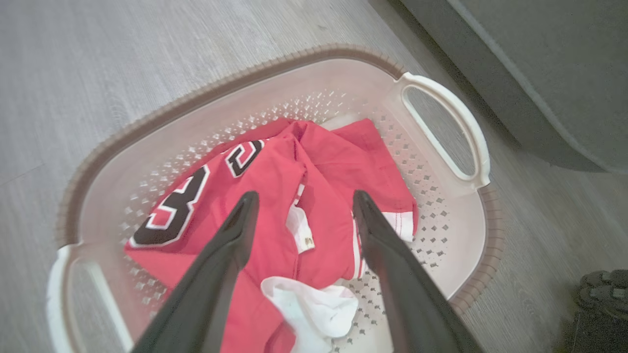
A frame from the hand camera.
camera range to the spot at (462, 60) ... 33.4 centimetres
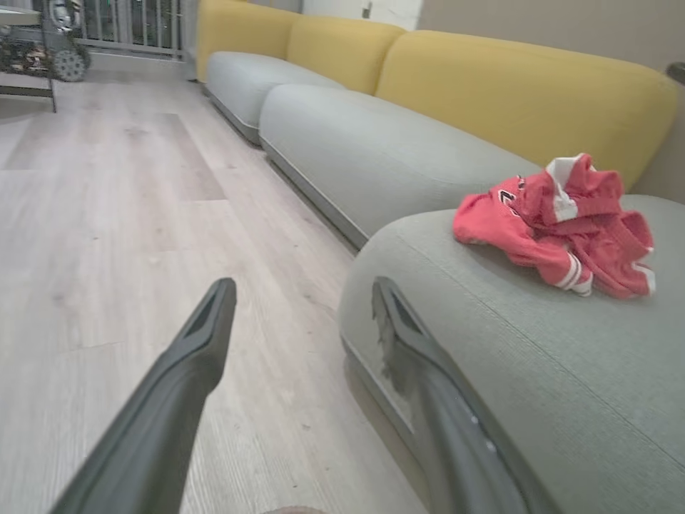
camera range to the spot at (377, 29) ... 179.3 centimetres
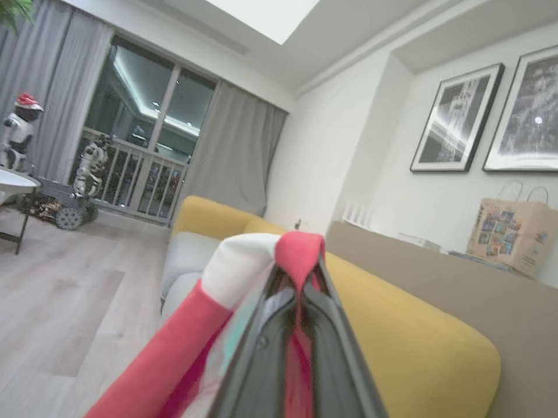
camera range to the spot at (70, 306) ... 159.7 centimetres
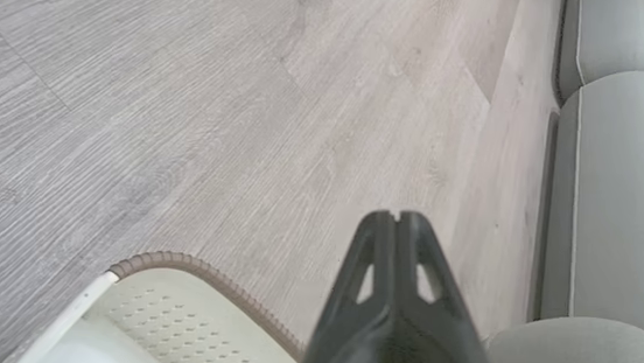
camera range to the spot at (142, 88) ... 64.6 centimetres
